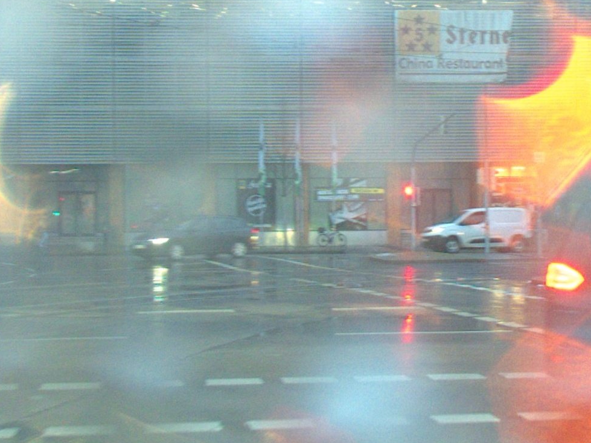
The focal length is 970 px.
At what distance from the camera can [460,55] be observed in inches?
2216

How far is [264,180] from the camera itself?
54362 mm

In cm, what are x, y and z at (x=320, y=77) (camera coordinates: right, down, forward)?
(144, -790, 5613)

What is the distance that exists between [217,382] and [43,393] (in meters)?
1.47

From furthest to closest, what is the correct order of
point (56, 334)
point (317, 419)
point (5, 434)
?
point (56, 334)
point (317, 419)
point (5, 434)

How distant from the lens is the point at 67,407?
7.60m

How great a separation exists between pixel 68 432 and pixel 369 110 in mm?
50419

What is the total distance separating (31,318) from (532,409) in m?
8.88

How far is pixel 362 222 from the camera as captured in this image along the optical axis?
5690 centimetres

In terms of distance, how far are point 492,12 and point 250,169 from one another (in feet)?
54.1

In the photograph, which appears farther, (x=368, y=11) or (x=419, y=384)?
(x=368, y=11)

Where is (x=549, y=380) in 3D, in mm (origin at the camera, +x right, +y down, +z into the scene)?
(1815, 1083, 6913)

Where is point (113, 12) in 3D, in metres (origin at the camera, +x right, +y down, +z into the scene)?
(-10.40, -11.43, 56.14)

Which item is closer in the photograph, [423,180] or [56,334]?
[56,334]

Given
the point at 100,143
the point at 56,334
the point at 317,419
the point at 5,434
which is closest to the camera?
the point at 5,434

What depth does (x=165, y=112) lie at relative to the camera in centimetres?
5620

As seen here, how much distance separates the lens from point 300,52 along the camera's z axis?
185 feet

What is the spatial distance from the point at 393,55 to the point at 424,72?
201 centimetres

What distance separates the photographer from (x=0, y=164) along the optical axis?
56.1 meters

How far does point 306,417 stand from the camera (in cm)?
724

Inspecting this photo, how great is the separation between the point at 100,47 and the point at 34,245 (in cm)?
1149

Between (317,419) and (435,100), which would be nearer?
(317,419)

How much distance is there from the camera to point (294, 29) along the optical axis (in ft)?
184
